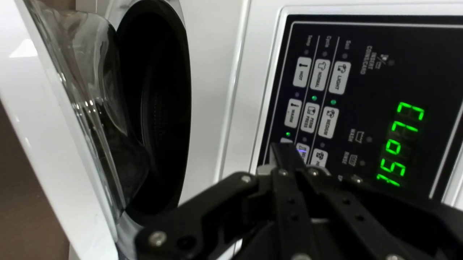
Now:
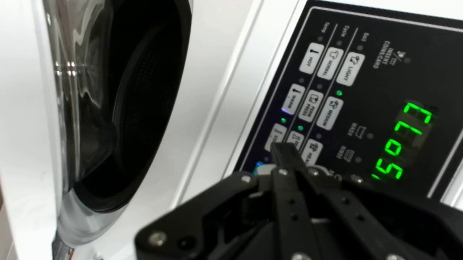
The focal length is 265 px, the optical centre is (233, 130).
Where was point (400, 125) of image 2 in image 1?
[396, 125]
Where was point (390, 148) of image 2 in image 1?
[390, 148]
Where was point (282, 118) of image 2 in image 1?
[287, 132]
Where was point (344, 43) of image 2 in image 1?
[329, 53]
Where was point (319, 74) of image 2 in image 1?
[311, 86]
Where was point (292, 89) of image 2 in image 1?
[290, 104]
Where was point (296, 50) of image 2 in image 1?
[286, 66]
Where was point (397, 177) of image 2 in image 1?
[401, 174]
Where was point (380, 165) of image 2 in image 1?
[384, 165]
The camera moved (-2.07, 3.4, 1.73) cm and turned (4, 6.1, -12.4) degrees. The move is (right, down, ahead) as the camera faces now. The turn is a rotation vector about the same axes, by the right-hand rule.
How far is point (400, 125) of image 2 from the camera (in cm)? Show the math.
In image 1: (396, 125)
Lens distortion: small
Without the rotation = (396, 125) rotated by (-4, -6.1, 12.4) degrees = (356, 174)
Disparity in y = 174 - 125 = 49 px
Pixels from centre = 174 - 130 = 44 px
Depth = (focal length * move down - pixels from centre * move ahead) / disparity = (265 * 3.4 - 44 * 1.73) / 49 = (901 - 76.12) / 49 = 824.88 / 49 = 16.8 cm
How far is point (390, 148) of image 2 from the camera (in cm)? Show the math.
In image 1: (390, 148)
Lens distortion: small
Without the rotation = (390, 148) rotated by (-4, -6.1, 12.4) degrees = (347, 194)
Disparity in y = 194 - 148 = 46 px
Pixels from centre = 194 - 130 = 64 px
Depth = (focal length * move down - pixels from centre * move ahead) / disparity = (265 * 3.4 - 64 * 1.73) / 46 = (901 - 110.72) / 46 = 790.28 / 46 = 17.2 cm
